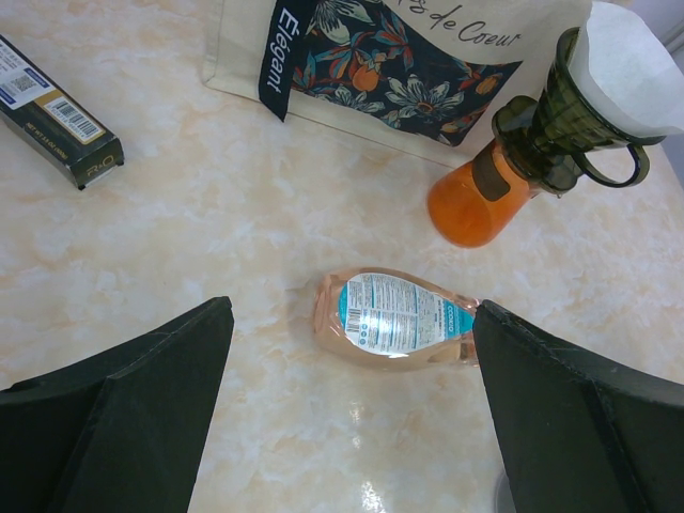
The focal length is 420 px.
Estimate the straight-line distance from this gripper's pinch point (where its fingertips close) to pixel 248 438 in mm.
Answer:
223

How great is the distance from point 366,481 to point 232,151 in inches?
12.72

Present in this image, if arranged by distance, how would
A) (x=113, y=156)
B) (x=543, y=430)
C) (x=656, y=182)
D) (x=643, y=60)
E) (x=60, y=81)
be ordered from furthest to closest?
(x=656, y=182) → (x=60, y=81) → (x=113, y=156) → (x=643, y=60) → (x=543, y=430)

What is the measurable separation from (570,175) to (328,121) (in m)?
0.250

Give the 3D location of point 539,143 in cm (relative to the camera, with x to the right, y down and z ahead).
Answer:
(16.0, -9.5, 34.5)

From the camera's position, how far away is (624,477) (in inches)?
2.61

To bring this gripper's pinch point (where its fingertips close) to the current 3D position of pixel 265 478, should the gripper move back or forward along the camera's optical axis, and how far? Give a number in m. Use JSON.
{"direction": "forward", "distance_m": 0.164}

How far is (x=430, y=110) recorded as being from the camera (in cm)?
41.6

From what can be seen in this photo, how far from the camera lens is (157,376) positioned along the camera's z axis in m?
0.095

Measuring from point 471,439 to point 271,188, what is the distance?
11.89 inches

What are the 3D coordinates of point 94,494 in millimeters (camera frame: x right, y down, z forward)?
(-46, 43, 75)

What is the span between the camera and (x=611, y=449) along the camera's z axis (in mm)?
69

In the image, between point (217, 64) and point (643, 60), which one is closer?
point (643, 60)

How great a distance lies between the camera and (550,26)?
1.063ft

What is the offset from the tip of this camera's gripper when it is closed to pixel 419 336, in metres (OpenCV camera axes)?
(0.059, 0.046, 0.197)

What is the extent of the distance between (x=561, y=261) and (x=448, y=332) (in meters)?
0.238

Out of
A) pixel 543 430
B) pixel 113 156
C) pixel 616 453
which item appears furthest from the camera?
pixel 113 156

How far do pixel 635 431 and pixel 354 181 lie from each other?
0.400 meters

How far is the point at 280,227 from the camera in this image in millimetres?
398

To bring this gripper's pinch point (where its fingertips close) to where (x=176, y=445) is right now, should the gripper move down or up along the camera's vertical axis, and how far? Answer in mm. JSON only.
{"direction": "down", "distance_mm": 28}

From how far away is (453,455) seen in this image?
14.52 inches

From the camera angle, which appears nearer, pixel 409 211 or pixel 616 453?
pixel 616 453

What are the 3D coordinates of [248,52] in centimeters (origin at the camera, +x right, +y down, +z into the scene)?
(-9.5, -19.7, 39.9)

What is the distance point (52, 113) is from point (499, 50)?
357 millimetres

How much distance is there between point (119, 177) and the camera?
363 mm

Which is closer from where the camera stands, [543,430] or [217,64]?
[543,430]

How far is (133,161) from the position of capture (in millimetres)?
373
